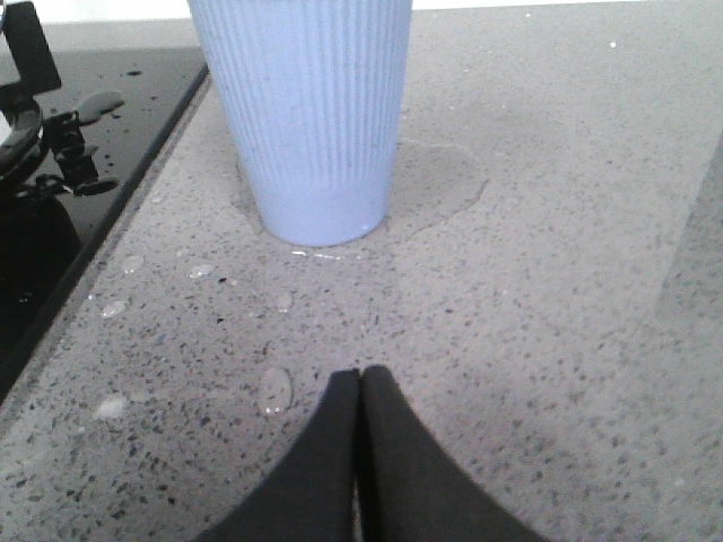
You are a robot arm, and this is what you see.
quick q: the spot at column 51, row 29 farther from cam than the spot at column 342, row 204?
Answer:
Yep.
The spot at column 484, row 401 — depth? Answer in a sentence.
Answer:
Its depth is about 7 inches.
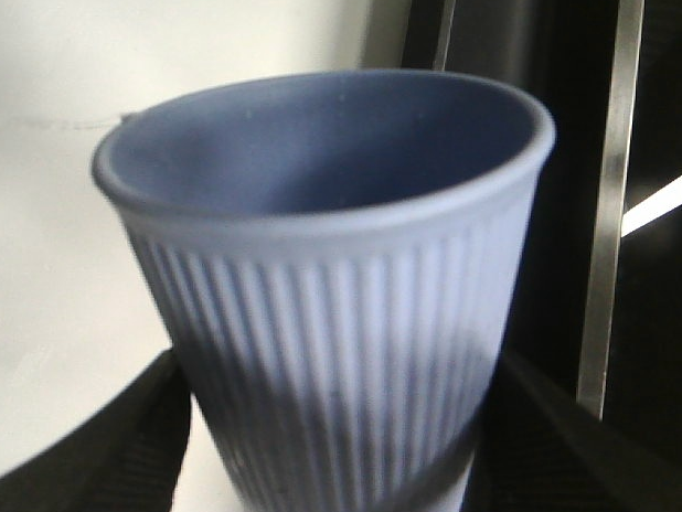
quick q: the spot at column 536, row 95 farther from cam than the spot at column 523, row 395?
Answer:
Yep.
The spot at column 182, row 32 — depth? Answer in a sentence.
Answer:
Its depth is about 14 inches.
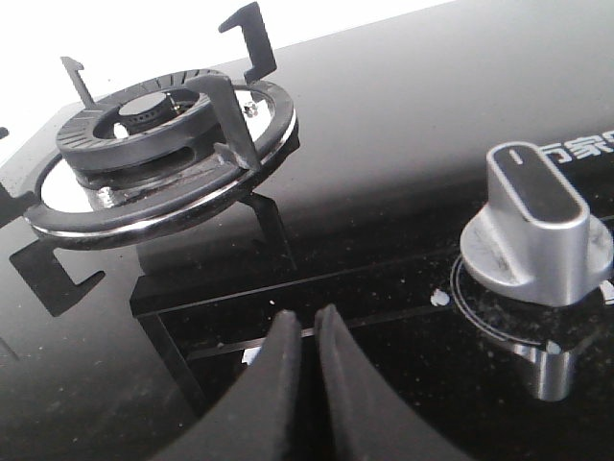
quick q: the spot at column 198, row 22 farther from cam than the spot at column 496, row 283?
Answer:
Yep.
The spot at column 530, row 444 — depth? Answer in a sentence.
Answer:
Its depth is about 4 inches.
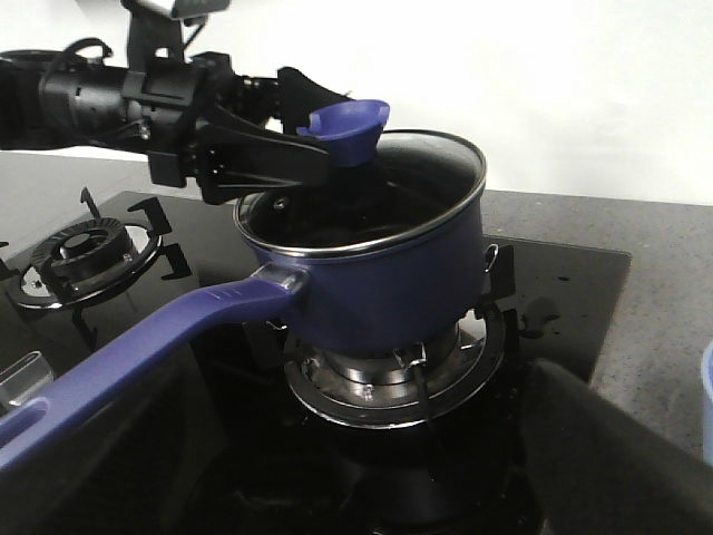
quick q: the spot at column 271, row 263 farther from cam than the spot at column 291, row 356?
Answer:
Nope.
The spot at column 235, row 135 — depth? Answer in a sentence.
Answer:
Its depth is about 12 inches.
